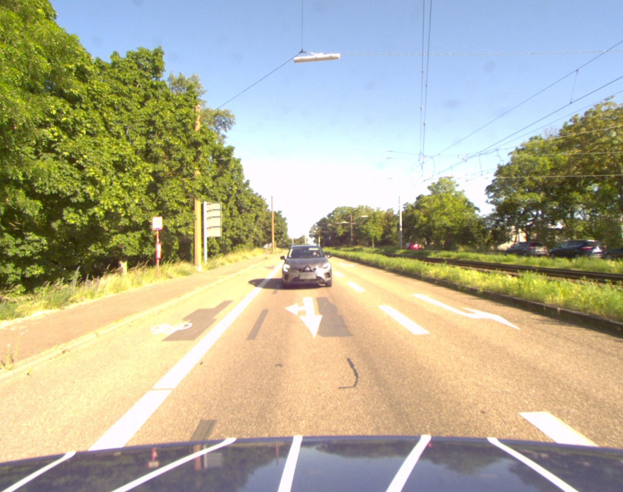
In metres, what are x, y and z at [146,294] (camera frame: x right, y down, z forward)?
(-5.93, 1.75, 13.31)

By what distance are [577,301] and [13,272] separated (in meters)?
13.8

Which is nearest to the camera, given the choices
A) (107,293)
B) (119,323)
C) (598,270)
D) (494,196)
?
(119,323)

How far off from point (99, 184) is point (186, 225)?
12.4 m

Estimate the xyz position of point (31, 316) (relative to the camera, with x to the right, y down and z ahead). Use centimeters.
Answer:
(-694, 173, 911)

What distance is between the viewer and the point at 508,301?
9298 millimetres

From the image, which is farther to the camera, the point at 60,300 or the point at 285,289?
the point at 285,289

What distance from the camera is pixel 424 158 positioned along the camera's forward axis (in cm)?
2542

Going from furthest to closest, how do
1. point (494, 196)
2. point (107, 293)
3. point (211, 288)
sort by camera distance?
1. point (494, 196)
2. point (211, 288)
3. point (107, 293)

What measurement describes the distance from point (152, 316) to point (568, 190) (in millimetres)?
46382

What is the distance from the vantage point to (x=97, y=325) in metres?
8.13

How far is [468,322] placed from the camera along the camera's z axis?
7.73 m

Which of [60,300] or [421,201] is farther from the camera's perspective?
[421,201]

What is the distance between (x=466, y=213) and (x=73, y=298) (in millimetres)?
66733

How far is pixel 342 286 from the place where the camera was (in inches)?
572

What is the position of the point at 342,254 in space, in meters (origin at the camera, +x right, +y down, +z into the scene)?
(3.56, 1.02, 45.56)

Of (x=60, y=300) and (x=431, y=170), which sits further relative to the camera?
(x=431, y=170)

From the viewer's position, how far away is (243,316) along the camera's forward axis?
362 inches

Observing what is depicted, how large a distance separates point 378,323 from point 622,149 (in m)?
37.1

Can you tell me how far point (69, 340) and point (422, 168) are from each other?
2038 centimetres

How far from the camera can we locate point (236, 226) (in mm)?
43050

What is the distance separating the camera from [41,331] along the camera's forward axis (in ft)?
25.1

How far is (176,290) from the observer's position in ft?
47.5
